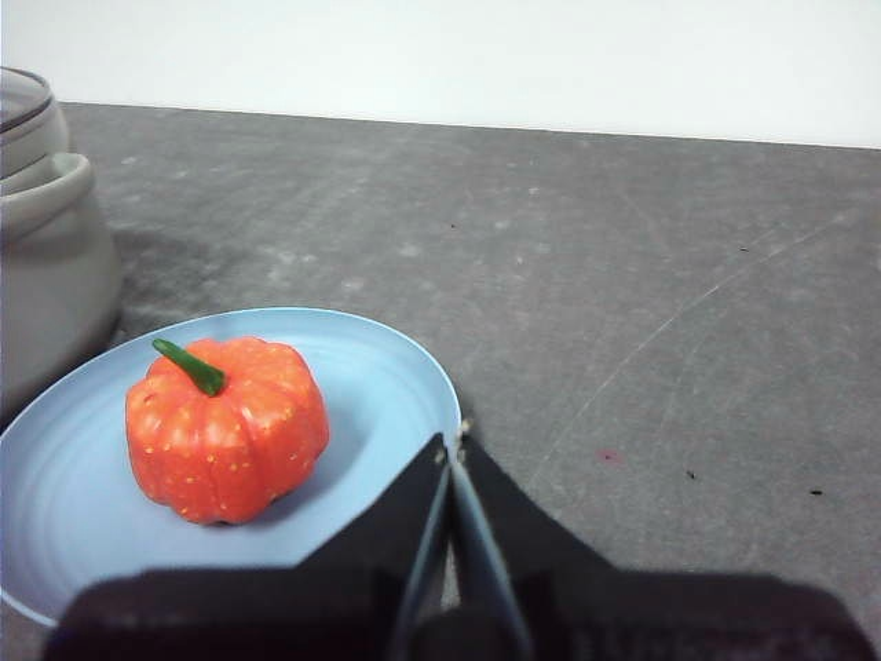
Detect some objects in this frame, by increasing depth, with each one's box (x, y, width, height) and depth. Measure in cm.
- orange toy pumpkin: [125, 337, 204, 186]; 23.4 cm
- light blue plate: [0, 308, 460, 317]; 26.2 cm
- gray ceramic pot: [0, 69, 121, 354]; 29.5 cm

